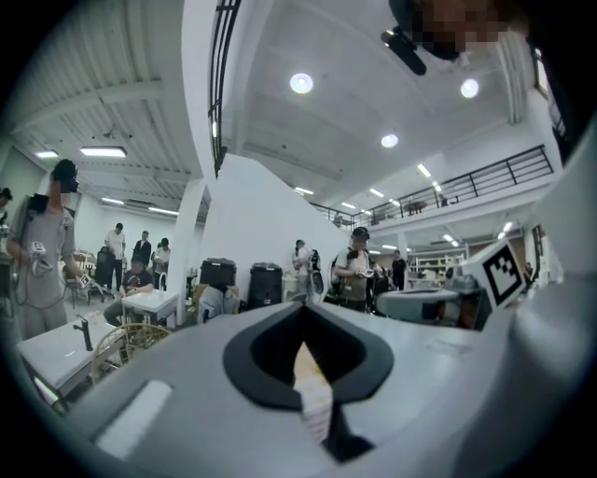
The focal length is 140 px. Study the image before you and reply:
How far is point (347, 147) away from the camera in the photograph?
5.430m

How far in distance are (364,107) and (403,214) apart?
4.233 meters

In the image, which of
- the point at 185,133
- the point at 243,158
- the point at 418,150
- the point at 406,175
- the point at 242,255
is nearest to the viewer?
the point at 185,133

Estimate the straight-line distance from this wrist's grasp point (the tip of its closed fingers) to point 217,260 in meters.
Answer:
2.448

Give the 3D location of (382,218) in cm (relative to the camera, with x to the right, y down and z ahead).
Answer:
(388.9, -62.6, 599.3)

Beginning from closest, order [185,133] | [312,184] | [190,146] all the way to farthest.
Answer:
[185,133] → [190,146] → [312,184]

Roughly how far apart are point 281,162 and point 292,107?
303.1cm

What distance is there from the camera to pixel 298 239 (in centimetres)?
360.1

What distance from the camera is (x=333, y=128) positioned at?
4.632m

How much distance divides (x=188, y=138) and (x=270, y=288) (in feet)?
8.109

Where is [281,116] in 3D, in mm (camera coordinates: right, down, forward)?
(-693, -4322, 4314)

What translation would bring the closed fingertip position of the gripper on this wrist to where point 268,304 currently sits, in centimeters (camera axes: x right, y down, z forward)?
(-55.6, 120.3, 212.1)

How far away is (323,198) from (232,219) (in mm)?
7664

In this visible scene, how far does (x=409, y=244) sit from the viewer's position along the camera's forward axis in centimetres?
484.3

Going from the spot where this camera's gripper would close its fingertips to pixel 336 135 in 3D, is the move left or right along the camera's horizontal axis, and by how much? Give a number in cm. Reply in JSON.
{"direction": "right", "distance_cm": 146.9}

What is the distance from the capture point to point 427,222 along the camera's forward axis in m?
3.453

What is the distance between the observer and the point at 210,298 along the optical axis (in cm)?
138.4

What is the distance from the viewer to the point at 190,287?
2670 millimetres

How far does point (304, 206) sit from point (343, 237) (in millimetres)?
1670

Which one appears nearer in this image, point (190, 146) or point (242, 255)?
point (190, 146)

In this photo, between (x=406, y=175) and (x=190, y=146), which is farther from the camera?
(x=406, y=175)

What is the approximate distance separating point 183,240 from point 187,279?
1.612m

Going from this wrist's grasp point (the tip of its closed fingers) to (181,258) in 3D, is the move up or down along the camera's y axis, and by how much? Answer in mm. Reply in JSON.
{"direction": "down", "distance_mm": 324}

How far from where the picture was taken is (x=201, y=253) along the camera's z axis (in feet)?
8.230

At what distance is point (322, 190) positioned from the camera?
8.941 m

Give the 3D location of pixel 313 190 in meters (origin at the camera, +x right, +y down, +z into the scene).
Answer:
(0.923, -2.734, 8.994)
